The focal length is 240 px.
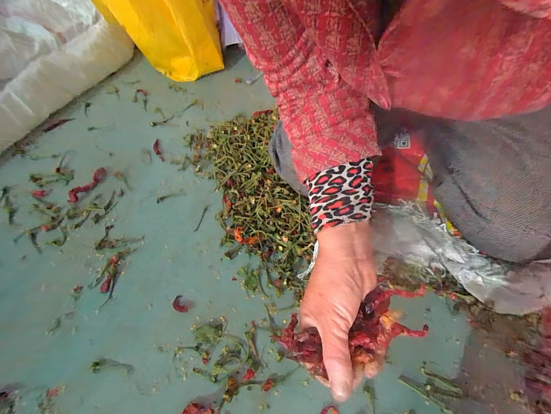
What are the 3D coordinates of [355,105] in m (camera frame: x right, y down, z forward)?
(0.081, -0.102, 0.242)

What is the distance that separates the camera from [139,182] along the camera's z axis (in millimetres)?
420

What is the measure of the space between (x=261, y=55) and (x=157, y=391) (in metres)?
0.369

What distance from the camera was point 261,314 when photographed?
0.310 meters

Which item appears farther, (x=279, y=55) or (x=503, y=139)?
(x=503, y=139)

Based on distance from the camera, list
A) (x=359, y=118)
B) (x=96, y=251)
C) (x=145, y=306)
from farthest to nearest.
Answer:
(x=96, y=251) > (x=145, y=306) > (x=359, y=118)

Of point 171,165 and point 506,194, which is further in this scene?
point 171,165

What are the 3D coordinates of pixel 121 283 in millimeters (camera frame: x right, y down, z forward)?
(-210, 105, 327)

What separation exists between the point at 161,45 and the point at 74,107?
25.3cm

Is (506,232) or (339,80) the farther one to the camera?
(506,232)

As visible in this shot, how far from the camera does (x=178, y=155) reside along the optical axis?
45.8 cm

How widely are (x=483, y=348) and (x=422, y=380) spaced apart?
0.091 m

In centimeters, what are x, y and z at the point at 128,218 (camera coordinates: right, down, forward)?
(-23.4, 1.8, 38.2)

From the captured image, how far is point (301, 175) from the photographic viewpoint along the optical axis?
25.9 cm

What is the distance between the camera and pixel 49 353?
28.3 cm

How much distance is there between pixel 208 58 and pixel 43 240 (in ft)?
1.644

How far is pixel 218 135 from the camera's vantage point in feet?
1.574

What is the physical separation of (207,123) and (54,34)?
47.1 centimetres

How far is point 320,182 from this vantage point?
0.786ft

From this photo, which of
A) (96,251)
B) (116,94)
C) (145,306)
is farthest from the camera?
(116,94)

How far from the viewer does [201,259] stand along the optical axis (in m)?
0.345

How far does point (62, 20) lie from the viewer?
615 millimetres

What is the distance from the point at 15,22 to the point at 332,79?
0.794 m
